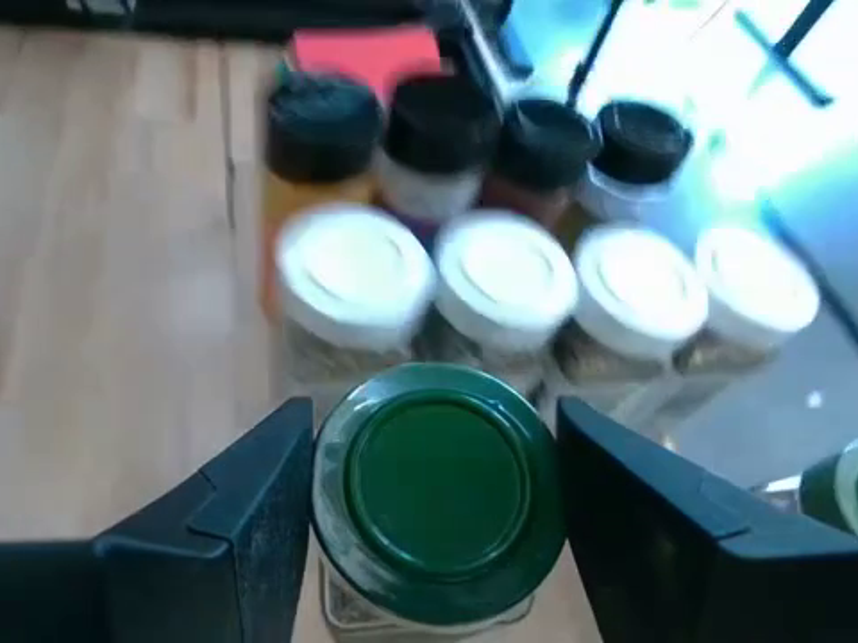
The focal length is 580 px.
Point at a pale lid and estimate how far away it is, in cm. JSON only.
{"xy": [354, 265], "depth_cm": 17.0}
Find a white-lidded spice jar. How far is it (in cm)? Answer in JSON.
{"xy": [640, 311], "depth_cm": 17.9}
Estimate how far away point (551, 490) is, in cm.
9.3
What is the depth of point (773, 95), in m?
2.345
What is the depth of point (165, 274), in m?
0.345
